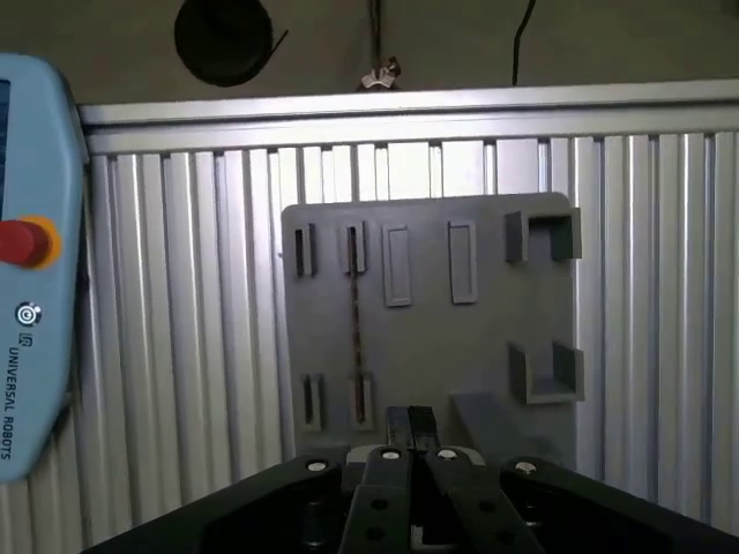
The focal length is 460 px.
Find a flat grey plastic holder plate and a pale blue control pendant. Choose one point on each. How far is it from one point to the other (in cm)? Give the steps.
Flat grey plastic holder plate: pixel (485, 335), depth ~ 33.0 cm
Pale blue control pendant: pixel (36, 174), depth ~ 30.3 cm
Difference in the image plane ~ 32.7 cm
Depth difference = 33.0 - 30.3 = 2.7 cm
Total distance = sqrt(difference in the image plane**2 + depth difference**2) = sqrt(32.7**2 + 2.7**2) = 32.8 cm
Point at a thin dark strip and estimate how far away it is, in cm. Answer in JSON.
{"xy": [356, 327], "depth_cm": 33.0}
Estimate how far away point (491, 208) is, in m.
0.32
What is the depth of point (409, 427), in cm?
14.5
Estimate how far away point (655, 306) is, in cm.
33.5
